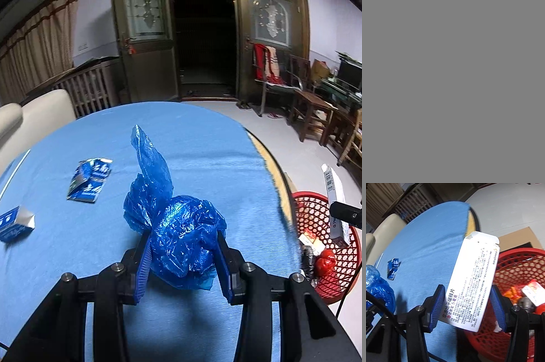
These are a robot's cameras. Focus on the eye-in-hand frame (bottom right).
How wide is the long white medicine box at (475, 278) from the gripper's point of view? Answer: 43 millimetres
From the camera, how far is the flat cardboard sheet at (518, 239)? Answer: 395 millimetres
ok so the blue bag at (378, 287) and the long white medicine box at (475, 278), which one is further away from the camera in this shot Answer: the blue bag
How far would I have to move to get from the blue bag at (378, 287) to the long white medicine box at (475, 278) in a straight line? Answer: 201 millimetres
